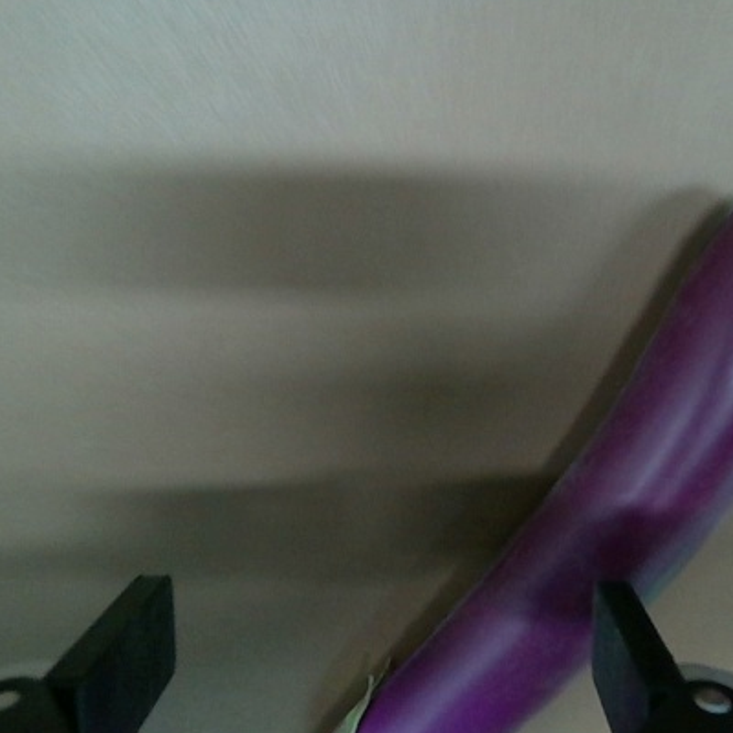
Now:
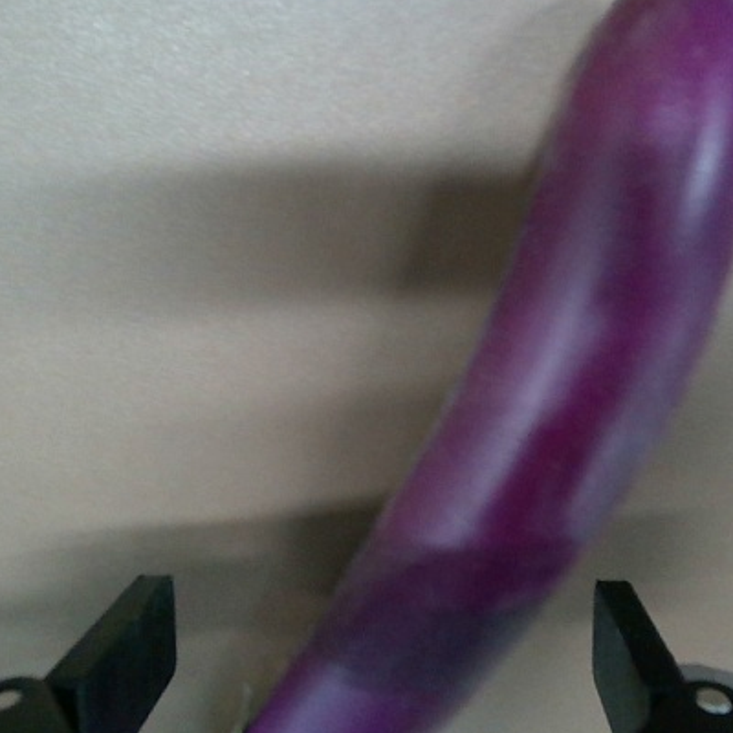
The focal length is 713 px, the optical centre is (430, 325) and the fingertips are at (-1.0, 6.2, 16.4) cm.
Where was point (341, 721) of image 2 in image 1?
[446, 713]
